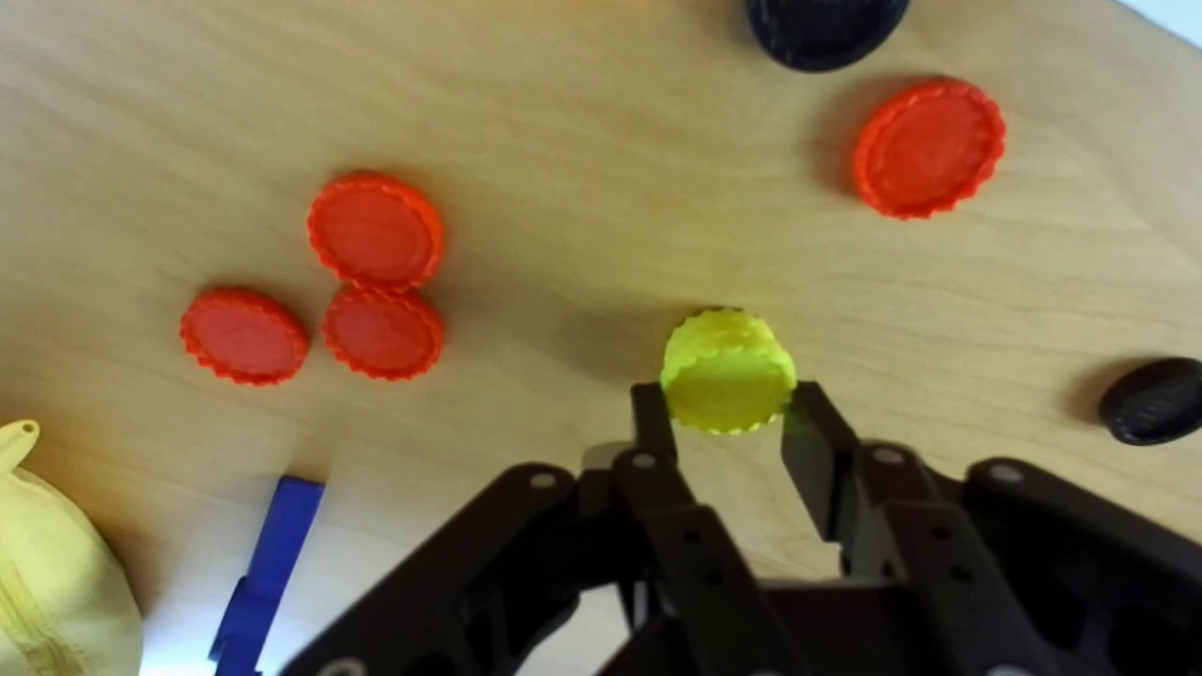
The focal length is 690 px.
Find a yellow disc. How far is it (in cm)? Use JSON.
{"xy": [728, 378], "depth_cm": 15.8}
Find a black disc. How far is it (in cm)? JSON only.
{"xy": [820, 34], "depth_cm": 13.3}
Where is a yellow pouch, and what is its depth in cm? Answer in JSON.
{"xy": [69, 611], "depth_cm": 24.7}
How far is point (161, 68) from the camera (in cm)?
14.7
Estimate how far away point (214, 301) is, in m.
0.181
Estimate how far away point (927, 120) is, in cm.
14.8
